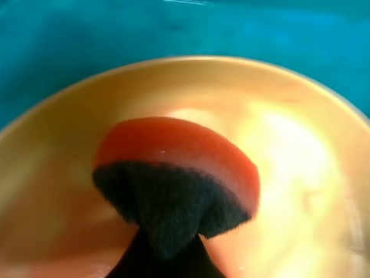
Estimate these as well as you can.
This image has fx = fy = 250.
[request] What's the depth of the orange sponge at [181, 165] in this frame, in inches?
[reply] about 3.6 in
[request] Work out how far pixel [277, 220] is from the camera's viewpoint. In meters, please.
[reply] about 0.114 m
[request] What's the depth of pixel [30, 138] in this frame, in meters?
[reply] about 0.088 m
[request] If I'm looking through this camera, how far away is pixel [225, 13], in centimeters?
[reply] about 10.0 cm
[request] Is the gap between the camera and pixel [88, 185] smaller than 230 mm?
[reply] yes
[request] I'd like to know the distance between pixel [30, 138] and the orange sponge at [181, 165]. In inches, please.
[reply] about 2.2 in
